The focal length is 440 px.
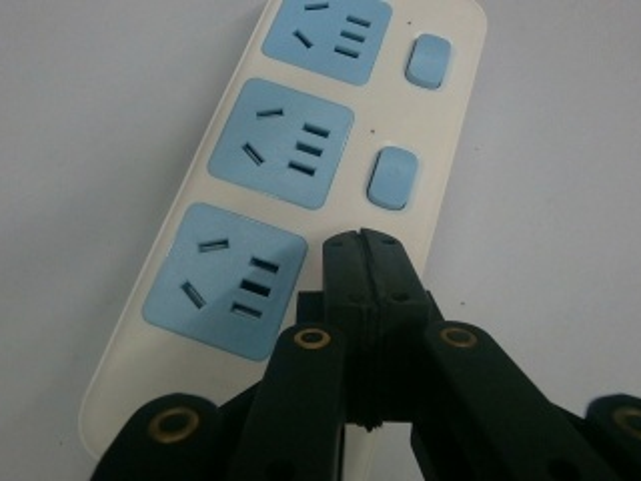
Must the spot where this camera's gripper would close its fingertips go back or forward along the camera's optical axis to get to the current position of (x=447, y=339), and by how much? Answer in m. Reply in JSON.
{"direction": "back", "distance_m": 0.042}

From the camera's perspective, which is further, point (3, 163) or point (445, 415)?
point (3, 163)

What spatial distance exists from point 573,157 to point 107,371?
0.563 feet

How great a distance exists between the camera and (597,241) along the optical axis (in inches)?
6.15

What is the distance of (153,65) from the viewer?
164 mm

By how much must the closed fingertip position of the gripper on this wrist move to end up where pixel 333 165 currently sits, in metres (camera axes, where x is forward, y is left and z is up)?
(0.012, 0.005, 0.029)

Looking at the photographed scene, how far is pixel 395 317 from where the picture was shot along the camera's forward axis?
78 mm

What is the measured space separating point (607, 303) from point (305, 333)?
128 mm

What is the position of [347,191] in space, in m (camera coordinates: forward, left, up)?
(0.124, -0.008, 0.014)

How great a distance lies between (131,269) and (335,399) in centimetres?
10.8

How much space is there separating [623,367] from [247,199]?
5.34 inches

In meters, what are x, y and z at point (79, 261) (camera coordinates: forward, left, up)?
(0.143, 0.080, -0.007)

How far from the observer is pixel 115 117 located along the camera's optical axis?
157 millimetres

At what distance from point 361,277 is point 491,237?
0.087 m

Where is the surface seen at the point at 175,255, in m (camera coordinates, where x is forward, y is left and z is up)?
(0.113, 0.038, -0.004)

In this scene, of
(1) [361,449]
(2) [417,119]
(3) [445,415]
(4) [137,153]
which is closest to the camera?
(3) [445,415]

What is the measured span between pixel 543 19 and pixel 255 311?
0.561 feet

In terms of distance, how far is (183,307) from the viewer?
0.110 metres

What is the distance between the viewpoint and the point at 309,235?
11.9 centimetres

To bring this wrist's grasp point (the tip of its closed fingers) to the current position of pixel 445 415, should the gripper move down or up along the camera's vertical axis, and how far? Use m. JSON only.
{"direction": "down", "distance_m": 0.018}

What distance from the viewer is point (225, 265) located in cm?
11.4

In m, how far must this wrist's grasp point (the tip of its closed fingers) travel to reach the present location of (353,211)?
0.018

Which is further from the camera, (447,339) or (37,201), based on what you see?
(37,201)

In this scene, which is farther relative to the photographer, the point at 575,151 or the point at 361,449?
the point at 575,151

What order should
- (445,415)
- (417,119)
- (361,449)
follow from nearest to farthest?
(445,415) < (361,449) < (417,119)

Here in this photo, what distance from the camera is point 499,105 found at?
0.554 feet

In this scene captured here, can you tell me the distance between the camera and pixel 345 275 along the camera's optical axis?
0.282ft
